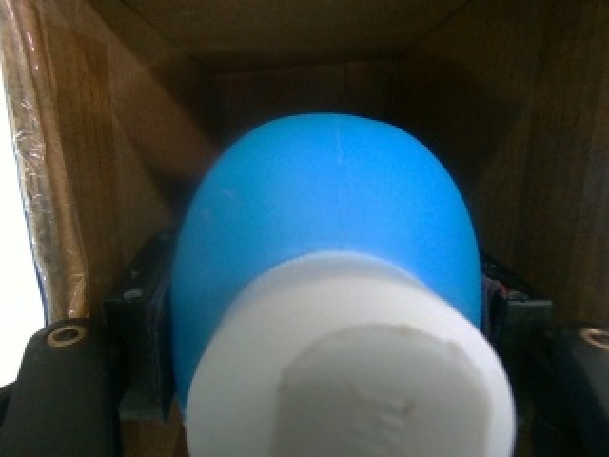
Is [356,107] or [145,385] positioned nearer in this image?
[145,385]

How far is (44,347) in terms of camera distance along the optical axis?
2.28 inches

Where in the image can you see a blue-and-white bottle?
(326, 277)

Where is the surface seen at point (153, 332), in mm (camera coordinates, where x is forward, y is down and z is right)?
(66, 17, -25)

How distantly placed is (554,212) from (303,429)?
70 millimetres

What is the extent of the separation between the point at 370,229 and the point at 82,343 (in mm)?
48

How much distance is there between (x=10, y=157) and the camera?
0.775ft

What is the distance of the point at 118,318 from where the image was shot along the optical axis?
0.07 m

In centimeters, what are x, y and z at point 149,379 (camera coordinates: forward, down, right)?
(6.8, 2.6, -2.6)

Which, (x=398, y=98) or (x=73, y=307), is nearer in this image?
(x=73, y=307)

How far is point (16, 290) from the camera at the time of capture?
25.5 centimetres

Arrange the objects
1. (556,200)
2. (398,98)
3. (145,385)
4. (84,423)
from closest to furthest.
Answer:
(84,423), (145,385), (556,200), (398,98)

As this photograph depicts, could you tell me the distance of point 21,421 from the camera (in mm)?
46

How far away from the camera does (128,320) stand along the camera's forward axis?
65 millimetres

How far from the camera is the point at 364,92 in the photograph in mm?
239

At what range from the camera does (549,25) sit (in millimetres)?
100

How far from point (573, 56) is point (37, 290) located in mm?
296
